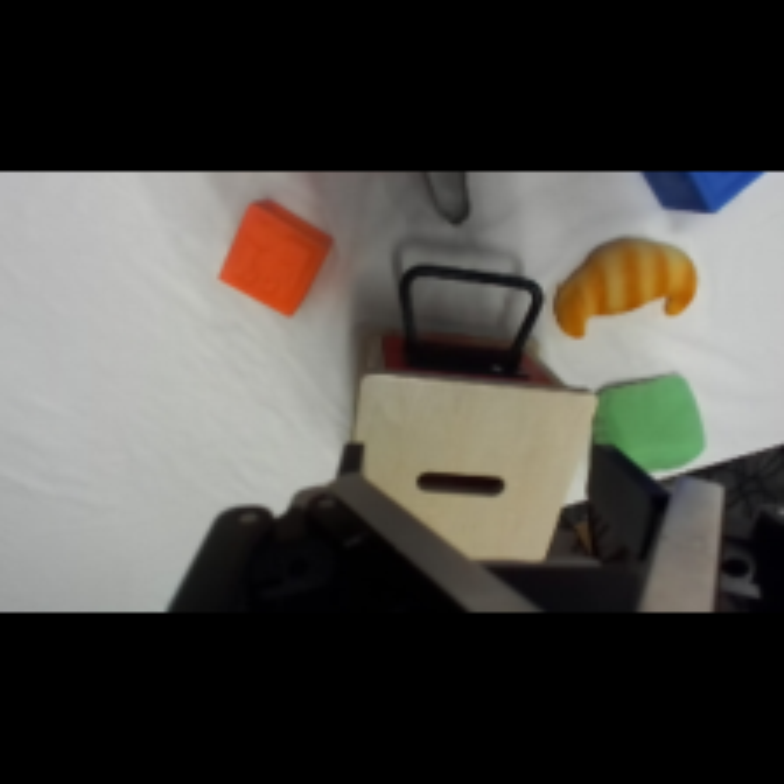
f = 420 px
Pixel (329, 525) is 0.27 meters above the tabletop.
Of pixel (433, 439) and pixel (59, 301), pixel (433, 439) is higher.
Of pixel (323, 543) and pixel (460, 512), pixel (460, 512) is lower.
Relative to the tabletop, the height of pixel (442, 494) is 0.11 meters.
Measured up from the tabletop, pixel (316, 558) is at 0.28 meters.
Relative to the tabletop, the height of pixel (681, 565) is 0.29 meters.
